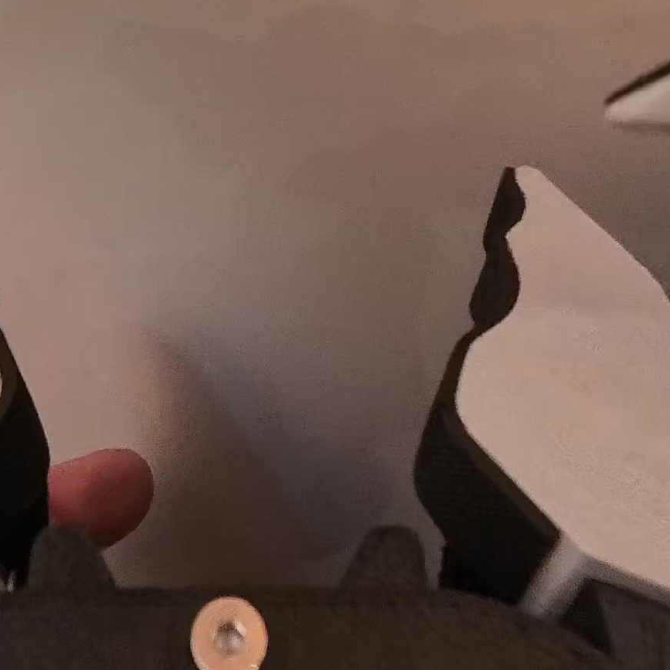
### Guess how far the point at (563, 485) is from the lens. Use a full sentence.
Measured from the camera, the point at (563, 485) is 0.073 m away.

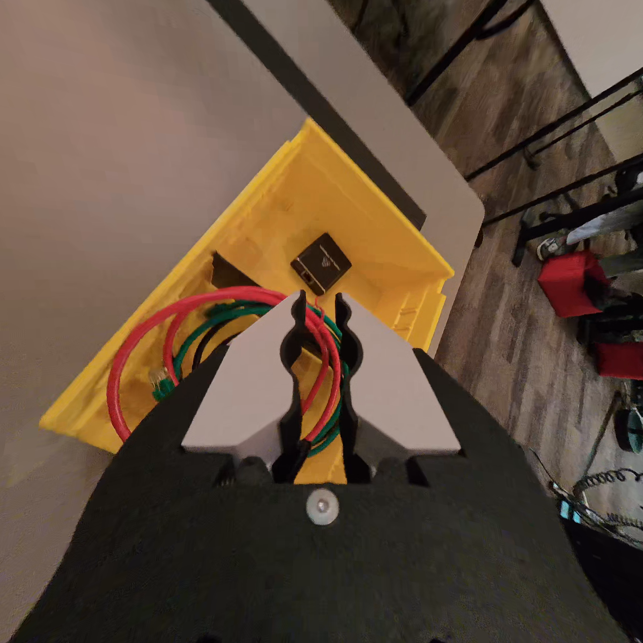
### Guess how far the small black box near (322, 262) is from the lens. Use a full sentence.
Measured from the camera, the small black box near (322, 262) is 0.313 m away.

